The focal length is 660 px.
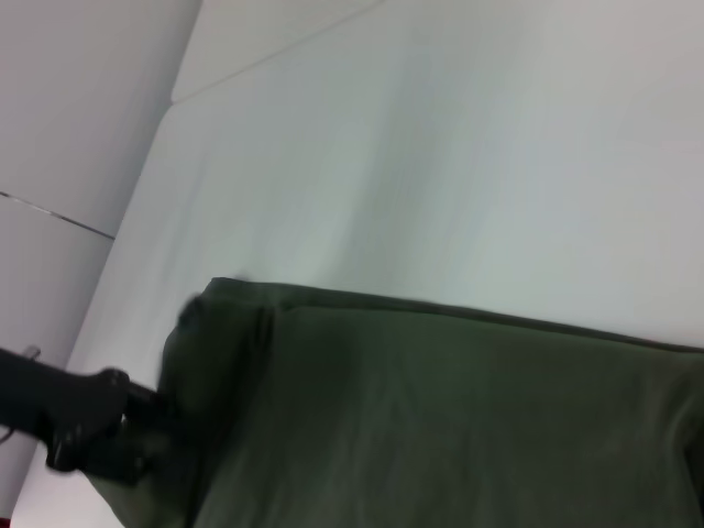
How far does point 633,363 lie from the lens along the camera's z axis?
29.2cm

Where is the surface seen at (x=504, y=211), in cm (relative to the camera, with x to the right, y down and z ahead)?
(8.5, -3.2, 38.8)

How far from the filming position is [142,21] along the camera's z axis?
100.4cm

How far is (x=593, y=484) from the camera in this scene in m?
0.287

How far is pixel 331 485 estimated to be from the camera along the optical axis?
1.330 feet

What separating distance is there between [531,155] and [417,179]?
0.095 m

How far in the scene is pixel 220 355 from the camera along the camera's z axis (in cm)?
54.2

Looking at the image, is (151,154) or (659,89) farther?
(151,154)

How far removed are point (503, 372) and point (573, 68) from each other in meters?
0.183

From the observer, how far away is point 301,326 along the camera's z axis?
482mm

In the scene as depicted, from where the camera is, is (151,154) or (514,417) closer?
(514,417)

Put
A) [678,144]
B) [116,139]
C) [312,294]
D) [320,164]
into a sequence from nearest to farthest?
1. [678,144]
2. [312,294]
3. [320,164]
4. [116,139]

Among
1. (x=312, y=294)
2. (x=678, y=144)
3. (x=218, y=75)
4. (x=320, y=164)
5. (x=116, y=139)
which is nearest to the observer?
(x=678, y=144)

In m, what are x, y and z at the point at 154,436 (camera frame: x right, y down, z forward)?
(-0.159, 0.133, 0.524)

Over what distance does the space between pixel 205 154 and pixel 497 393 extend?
55.5cm

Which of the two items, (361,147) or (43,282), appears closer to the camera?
(361,147)

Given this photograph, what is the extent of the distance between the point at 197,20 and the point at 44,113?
0.261m

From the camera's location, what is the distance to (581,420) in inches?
11.85

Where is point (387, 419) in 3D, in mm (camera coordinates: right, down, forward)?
(17, 90, 390)

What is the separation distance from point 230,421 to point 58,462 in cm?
11.8

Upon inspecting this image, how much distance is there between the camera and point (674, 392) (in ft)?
0.900

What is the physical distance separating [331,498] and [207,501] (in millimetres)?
132

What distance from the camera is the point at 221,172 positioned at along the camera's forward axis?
0.735 m
